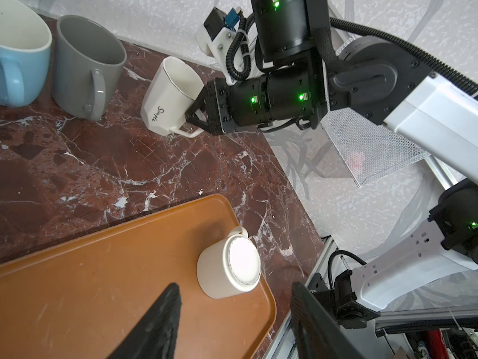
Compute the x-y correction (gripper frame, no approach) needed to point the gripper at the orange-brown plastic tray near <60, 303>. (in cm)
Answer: left 19.5 cm; down 13.1 cm
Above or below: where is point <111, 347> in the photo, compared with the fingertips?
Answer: below
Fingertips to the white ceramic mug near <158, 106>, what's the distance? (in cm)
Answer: 30.8 cm
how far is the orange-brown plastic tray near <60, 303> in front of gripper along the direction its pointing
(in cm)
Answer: 8.4 cm
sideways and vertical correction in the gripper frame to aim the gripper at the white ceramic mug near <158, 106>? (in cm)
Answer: left 12.2 cm; up 3.9 cm
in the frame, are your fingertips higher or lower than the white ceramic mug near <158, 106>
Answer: lower
